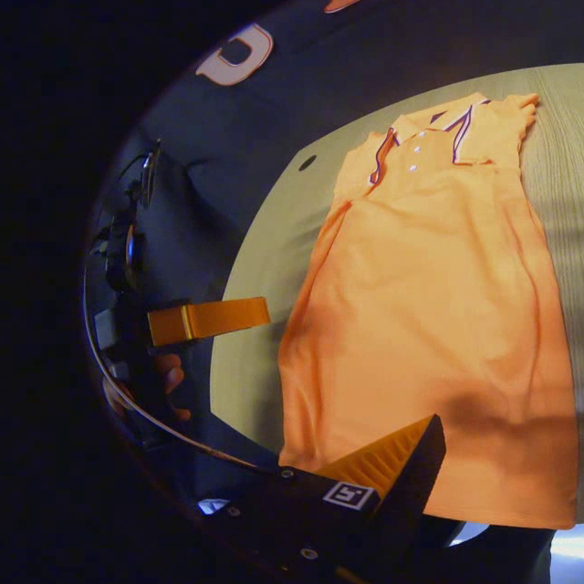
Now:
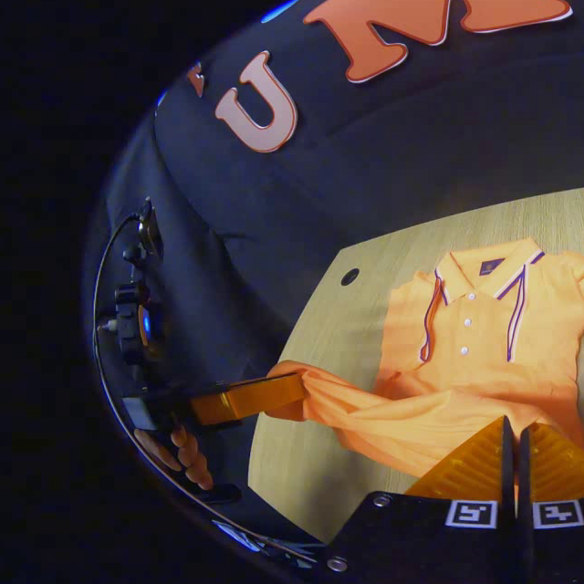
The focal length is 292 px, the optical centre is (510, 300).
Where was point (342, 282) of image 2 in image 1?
[300, 168]
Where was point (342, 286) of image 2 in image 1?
[300, 172]
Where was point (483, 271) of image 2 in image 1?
[433, 119]
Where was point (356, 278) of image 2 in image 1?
[313, 162]
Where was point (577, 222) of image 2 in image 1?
[522, 85]
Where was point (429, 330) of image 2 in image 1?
[380, 164]
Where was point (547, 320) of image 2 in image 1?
[490, 133]
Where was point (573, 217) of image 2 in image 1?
[519, 83]
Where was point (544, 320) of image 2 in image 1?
[487, 133]
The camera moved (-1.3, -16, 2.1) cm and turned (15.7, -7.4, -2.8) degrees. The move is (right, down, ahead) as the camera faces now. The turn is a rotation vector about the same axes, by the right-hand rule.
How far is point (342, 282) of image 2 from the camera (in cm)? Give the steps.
Same point in image 1: (300, 168)
Lens distortion: too large to triangulate
Estimated depth ≈ 58.6 cm
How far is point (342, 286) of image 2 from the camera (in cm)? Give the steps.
Same point in image 1: (300, 172)
Lens distortion: too large to triangulate
Estimated depth ≈ 57.0 cm
